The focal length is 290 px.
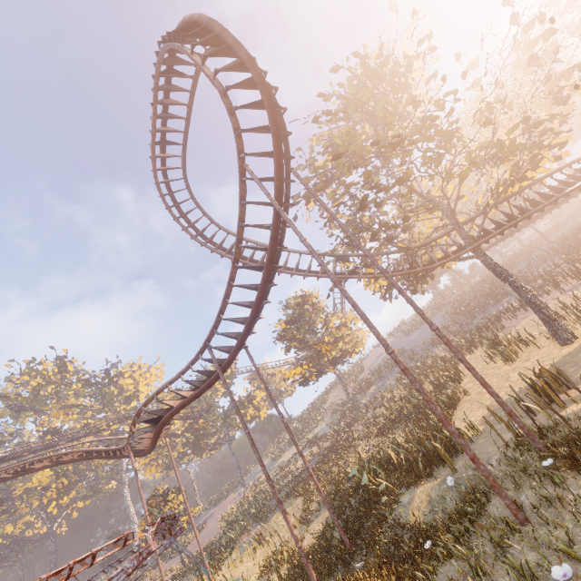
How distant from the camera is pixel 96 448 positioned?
65.4 ft

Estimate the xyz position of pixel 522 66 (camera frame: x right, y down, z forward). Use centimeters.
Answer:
(1075, -1037, 1346)

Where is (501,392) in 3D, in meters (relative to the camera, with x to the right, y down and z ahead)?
(10.67, 5.16, 14.68)

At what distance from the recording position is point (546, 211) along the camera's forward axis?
1153 inches

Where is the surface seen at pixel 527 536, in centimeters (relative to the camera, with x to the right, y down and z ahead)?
(412, 427, 505)

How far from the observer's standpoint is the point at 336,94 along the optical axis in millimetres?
19047

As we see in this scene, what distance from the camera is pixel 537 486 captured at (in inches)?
235

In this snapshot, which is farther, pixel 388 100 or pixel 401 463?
pixel 388 100

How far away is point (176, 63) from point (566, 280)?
28893mm

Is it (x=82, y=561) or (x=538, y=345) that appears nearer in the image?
(x=82, y=561)

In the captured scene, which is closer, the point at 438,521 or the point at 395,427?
the point at 438,521

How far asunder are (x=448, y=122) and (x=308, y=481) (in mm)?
27040

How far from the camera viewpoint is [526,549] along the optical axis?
4836 mm

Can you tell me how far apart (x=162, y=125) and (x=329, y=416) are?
4395 cm

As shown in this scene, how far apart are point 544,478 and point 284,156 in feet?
37.9

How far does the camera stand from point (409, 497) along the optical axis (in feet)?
33.0

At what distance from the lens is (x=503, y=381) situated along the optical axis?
15.6m

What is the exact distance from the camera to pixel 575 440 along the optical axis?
250 inches

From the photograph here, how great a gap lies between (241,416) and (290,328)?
22.8m

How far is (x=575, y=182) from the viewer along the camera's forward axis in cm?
1791

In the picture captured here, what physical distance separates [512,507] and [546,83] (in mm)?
16039

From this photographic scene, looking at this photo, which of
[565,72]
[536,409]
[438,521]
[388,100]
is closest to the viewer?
[438,521]

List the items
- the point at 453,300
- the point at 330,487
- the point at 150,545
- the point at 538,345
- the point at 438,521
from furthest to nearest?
the point at 453,300
the point at 330,487
the point at 538,345
the point at 438,521
the point at 150,545
